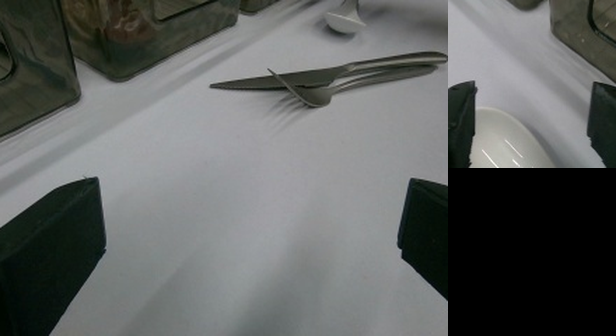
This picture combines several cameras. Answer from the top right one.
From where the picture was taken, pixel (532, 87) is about 16.0 cm away.
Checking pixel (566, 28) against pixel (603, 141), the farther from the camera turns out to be pixel (566, 28).
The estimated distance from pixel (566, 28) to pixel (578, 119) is 5.4 cm.
